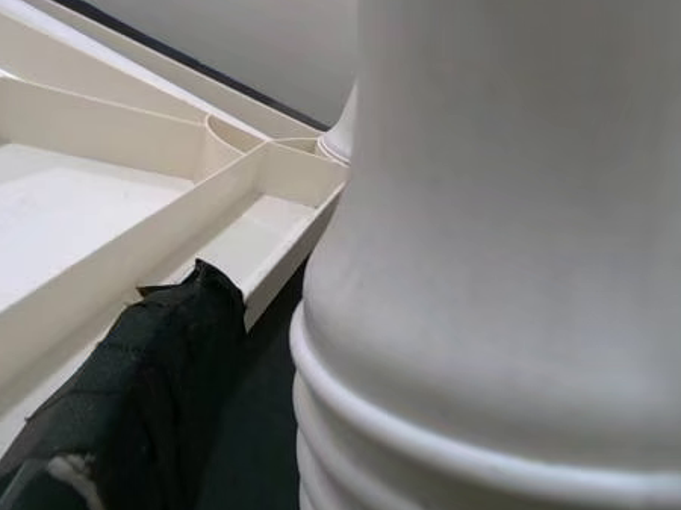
> Give the depth of point <77, 276> relative to the camera. Tell me briefly.
Depth: 6.9 inches.
> Where along the depth axis is point <607, 295>, counting from the camera? Tell me briefly.
I'd say 1.9 inches.
> Does point <217, 218> sit beyond the 20 inches mark from the camera?
nope
> the depth at point <556, 26>? Tell me briefly.
Somewhere near 1.9 inches.
> What's the distance from my viewpoint to point <504, 345>? Tell me briefly.
I'd say 2.0 inches.
> Report the point-to-point distance between point <77, 276> and point <221, 132>. Tell me briefly.
Around 6.6 inches.
> Find the distance between point <221, 132> and the camera. Tell me briefly.
Estimated at 12.9 inches.
